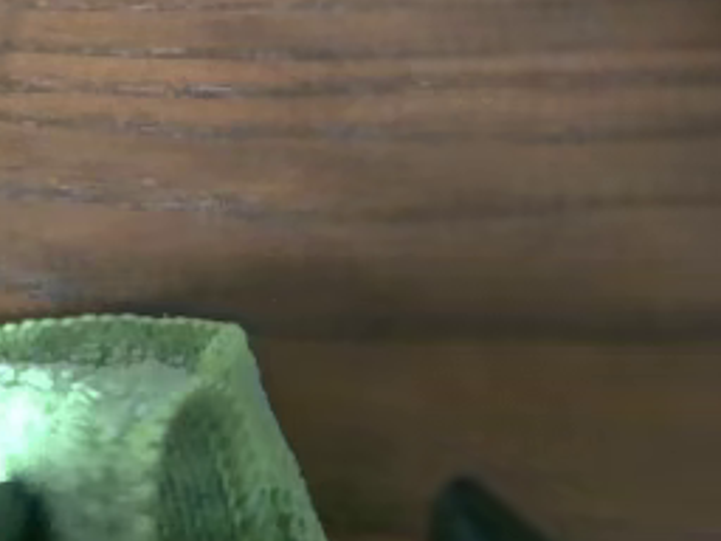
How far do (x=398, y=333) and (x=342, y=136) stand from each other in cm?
3.0

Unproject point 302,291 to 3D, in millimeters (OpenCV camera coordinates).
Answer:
(-8, 3, 129)

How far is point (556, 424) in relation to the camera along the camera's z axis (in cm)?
12.4

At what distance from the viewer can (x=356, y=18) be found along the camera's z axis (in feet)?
0.451

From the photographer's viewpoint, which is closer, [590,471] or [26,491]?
[26,491]

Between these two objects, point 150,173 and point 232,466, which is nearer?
point 232,466

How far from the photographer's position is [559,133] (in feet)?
0.433

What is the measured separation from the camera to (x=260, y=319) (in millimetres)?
128

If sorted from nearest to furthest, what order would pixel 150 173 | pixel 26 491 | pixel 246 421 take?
pixel 26 491 → pixel 246 421 → pixel 150 173

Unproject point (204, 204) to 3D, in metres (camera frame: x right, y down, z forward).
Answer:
(-0.023, -0.010, 0.132)

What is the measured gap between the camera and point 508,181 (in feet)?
0.429

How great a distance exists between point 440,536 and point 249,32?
7.9 centimetres

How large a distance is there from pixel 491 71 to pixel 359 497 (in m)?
0.062

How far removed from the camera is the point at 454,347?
126 mm

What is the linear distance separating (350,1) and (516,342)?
56 millimetres

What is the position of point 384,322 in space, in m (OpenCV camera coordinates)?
(0.003, 0.007, 0.127)

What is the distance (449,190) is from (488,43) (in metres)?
0.023

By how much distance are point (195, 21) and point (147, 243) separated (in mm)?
36

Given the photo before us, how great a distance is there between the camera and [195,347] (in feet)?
0.406

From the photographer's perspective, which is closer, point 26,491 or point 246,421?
point 26,491

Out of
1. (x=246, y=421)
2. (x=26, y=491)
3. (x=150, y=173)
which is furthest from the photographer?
(x=150, y=173)

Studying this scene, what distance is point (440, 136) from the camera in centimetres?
13.3

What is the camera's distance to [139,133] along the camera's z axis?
13.5cm
